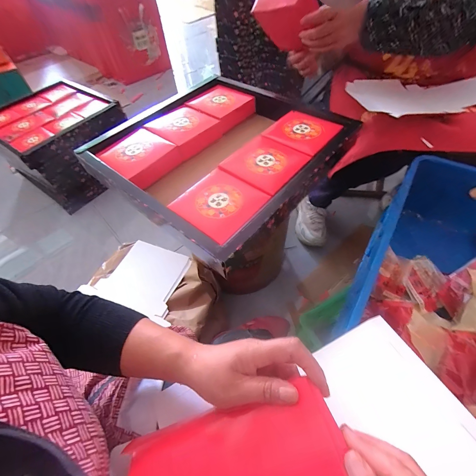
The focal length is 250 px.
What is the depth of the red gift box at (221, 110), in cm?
64.5
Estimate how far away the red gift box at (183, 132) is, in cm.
59.5
